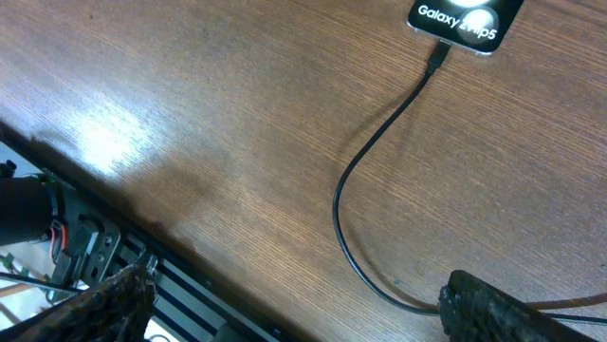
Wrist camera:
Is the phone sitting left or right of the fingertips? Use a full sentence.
To line up with the phone, the gripper must shift right.
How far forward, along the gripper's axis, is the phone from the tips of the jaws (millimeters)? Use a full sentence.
The fingertips would draw level with the phone after a forward move of 187 mm.
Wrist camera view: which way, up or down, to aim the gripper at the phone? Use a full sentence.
In the camera picture, the vertical way to aim at the phone is up.
